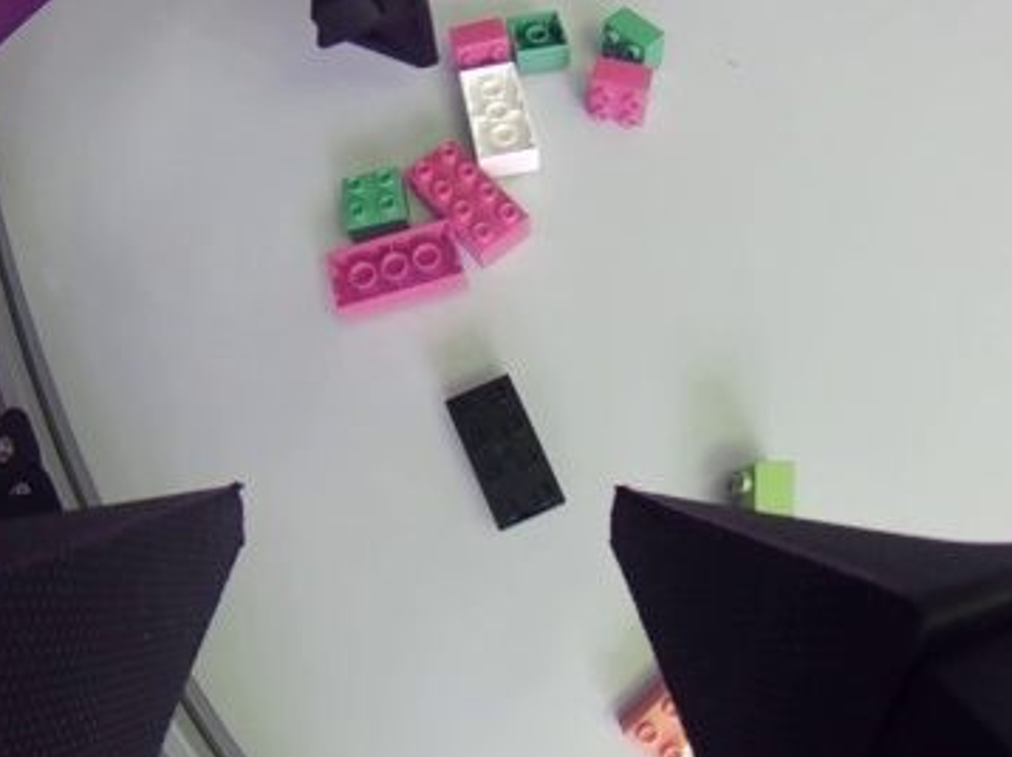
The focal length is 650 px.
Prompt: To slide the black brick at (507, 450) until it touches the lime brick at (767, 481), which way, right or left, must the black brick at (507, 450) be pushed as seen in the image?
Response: Right.

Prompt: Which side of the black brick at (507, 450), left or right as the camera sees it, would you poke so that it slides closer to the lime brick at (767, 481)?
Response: Left.

